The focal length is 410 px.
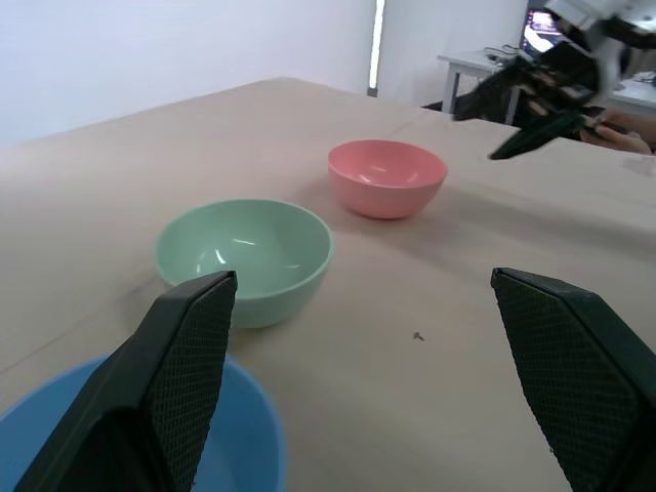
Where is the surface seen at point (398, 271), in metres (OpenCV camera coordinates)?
(0.061, 0.020, 0.355)

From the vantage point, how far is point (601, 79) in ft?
1.088

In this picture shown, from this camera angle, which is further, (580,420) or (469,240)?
(469,240)

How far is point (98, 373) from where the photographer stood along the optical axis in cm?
6.2

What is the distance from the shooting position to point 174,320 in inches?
2.76

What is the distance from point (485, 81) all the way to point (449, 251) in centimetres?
16.3

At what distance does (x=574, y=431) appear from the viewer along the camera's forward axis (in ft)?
0.231

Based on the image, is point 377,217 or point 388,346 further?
point 377,217

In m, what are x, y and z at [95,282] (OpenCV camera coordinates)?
(-0.196, 0.029, 0.338)

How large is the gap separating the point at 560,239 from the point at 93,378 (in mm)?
446

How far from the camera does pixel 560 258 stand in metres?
0.382

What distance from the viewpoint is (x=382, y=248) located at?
1.255 feet

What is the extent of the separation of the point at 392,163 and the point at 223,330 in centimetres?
42.7

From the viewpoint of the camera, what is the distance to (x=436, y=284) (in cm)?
34.2

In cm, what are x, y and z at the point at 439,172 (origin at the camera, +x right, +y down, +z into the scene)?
(11.8, -8.0, 43.0)

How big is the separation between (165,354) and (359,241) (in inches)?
13.13

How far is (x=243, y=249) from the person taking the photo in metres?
0.358

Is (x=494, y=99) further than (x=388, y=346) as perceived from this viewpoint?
Yes

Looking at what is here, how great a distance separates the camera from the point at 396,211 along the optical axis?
0.416 metres

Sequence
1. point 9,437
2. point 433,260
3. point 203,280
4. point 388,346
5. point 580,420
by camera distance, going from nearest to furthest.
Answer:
point 580,420
point 203,280
point 9,437
point 388,346
point 433,260

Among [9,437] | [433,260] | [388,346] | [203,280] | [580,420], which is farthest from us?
[433,260]

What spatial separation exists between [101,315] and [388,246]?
0.250 m
